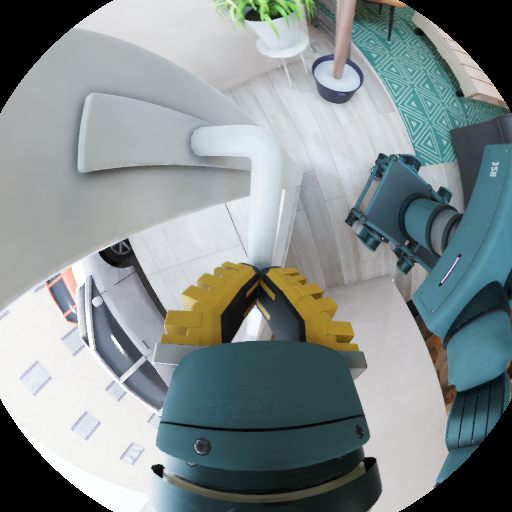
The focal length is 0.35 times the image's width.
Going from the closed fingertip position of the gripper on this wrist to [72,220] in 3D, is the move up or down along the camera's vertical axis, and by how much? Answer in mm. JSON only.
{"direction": "up", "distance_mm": 37}

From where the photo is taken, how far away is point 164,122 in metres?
0.058

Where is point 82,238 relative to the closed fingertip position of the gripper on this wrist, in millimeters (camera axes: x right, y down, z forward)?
(-68, -31, -71)

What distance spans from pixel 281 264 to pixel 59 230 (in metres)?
1.138

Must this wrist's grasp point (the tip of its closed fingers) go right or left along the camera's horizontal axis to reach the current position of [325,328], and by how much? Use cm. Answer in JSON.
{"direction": "right", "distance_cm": 2.9}

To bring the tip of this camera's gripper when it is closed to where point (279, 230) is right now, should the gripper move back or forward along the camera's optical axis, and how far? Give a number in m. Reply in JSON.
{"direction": "forward", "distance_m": 0.440}

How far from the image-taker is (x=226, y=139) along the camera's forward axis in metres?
0.074

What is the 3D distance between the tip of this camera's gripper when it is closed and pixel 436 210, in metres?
0.549

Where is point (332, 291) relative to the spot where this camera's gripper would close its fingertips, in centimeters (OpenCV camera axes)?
(54.6, 23.0, 105.1)

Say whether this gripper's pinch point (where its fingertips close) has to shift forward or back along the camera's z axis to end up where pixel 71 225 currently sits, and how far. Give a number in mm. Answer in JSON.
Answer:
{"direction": "back", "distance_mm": 78}

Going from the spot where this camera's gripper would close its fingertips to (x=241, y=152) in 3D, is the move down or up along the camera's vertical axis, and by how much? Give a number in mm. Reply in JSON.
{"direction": "up", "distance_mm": 76}

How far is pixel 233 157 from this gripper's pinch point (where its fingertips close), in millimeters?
111

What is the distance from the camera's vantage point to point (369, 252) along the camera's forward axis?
1.030 m

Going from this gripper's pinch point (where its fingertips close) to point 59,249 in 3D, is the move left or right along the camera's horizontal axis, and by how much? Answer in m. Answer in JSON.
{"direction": "left", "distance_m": 0.072}

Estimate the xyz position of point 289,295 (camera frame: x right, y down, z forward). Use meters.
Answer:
(0.018, 0.021, 0.091)

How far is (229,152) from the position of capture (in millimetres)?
81

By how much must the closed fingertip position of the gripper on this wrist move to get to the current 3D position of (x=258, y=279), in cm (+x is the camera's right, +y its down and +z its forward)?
(0.0, -0.9, -0.6)

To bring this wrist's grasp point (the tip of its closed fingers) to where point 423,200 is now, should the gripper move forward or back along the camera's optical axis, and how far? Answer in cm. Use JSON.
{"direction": "forward", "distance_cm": 26.6}
